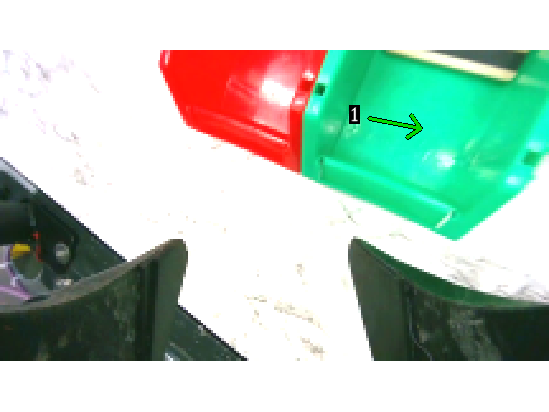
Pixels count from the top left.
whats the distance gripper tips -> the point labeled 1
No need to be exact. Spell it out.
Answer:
Sixteen centimetres.
